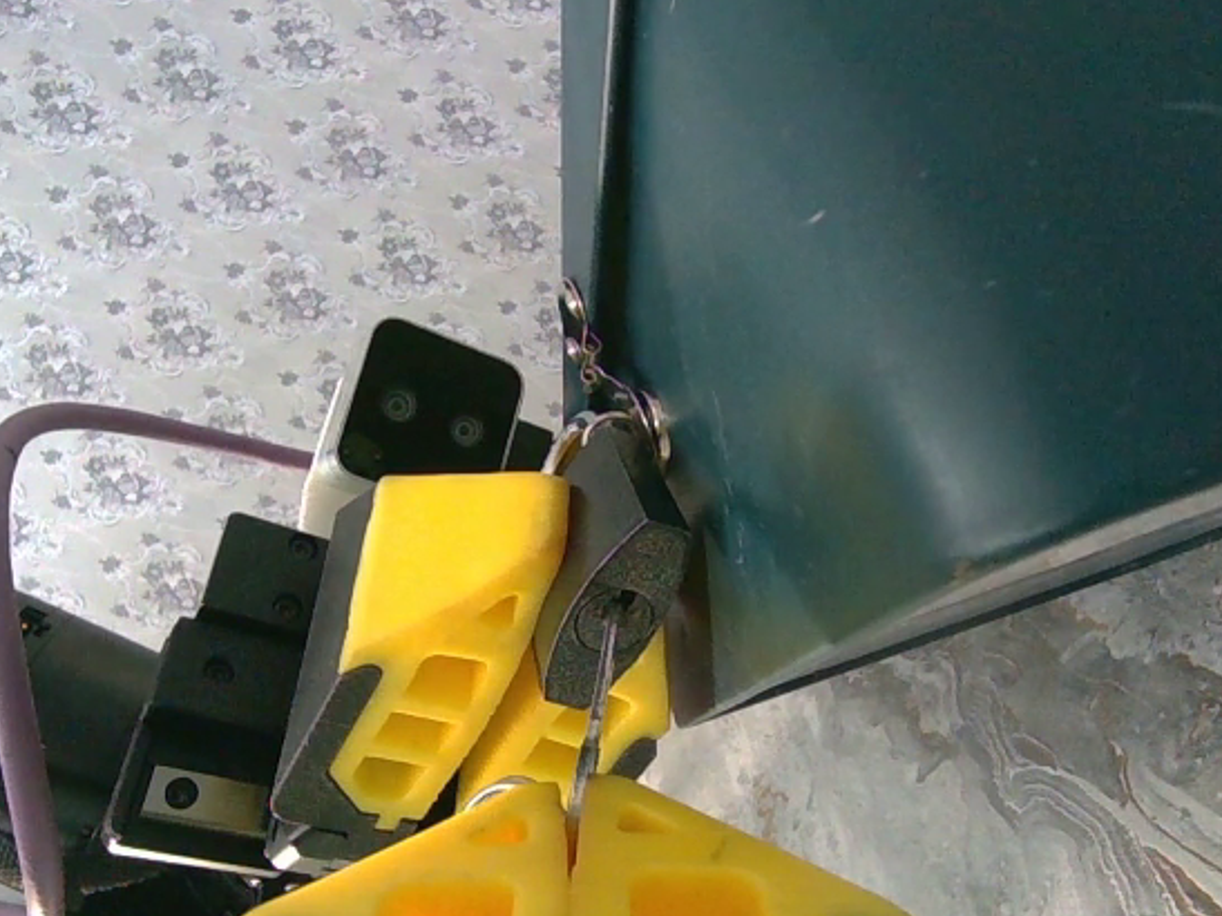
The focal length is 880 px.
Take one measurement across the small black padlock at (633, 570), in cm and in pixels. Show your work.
Actual size ≈ 1.7 cm
Opposite edges: (563, 559), (682, 578)
Apparent size = √((682 - 563)² + (578 - 559)²) = 121 px
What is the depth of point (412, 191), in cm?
65.9
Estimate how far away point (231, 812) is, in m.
0.165
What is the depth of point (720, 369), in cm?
9.3
